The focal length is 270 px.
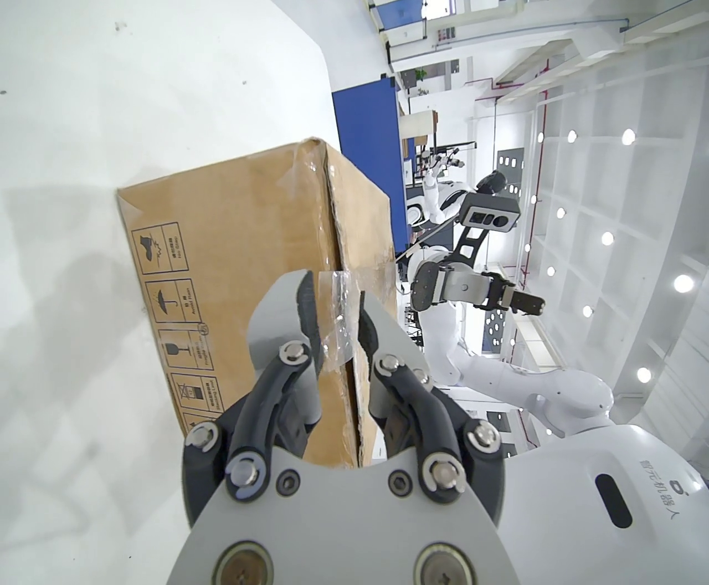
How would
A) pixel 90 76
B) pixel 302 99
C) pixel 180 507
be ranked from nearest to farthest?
1. pixel 90 76
2. pixel 180 507
3. pixel 302 99

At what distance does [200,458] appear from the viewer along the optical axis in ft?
0.215

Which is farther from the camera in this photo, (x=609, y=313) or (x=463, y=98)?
(x=463, y=98)

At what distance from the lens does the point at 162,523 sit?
0.648ft

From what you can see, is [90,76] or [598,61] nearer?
[90,76]

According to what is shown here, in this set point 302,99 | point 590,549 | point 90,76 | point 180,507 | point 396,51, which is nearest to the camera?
point 90,76

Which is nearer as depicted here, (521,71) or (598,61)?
(598,61)

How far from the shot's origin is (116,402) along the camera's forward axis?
0.582 ft

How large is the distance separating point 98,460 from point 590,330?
699.3cm

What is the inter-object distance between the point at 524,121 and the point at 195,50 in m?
8.568

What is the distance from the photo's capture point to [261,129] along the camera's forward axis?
1.202 ft

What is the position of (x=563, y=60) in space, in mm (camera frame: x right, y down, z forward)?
(4442, -4838, 4808)

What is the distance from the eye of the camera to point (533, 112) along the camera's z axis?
238.95 inches

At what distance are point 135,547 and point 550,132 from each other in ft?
27.454

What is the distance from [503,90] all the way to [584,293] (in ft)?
17.164

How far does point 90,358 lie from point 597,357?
22.877 feet

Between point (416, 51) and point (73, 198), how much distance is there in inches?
281.17

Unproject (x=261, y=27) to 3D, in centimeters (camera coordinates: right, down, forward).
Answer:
(-12.2, -40.1, 36.6)

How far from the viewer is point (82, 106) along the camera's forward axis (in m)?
0.159

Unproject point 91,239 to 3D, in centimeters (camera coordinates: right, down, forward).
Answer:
(-16.8, -4.0, 16.7)

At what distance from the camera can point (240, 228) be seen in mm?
160

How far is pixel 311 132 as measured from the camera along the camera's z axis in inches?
21.05

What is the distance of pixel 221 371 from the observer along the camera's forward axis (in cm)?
19.5
